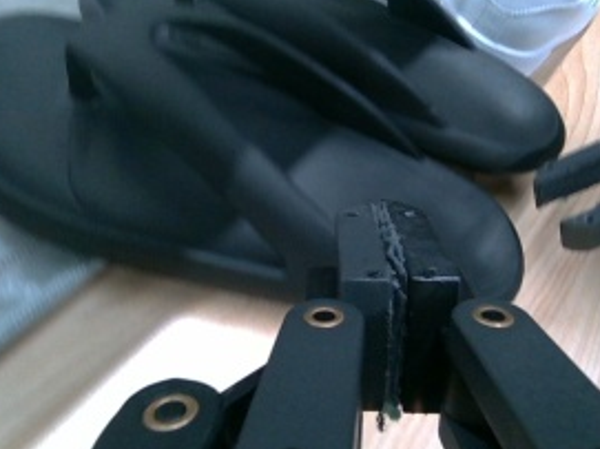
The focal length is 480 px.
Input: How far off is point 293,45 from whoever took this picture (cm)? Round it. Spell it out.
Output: twenty-four centimetres
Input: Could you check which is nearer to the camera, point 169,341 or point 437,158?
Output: point 169,341
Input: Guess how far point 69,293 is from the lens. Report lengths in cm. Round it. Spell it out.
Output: twenty-one centimetres
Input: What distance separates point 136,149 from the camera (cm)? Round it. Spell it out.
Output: twenty-one centimetres
